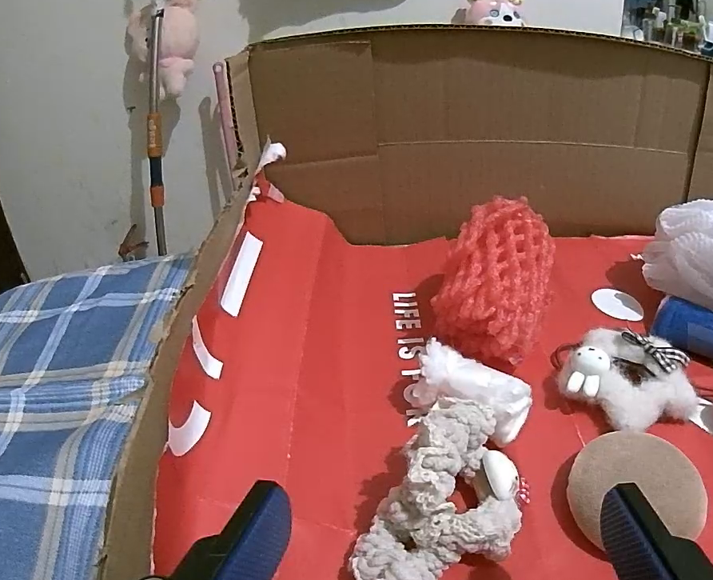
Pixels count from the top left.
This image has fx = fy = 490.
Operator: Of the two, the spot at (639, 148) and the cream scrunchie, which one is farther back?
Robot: The spot at (639, 148).
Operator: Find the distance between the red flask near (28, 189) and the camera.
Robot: Not in this picture.
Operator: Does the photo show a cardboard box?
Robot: Yep.
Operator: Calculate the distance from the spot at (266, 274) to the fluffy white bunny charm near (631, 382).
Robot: 17.0 centimeters.
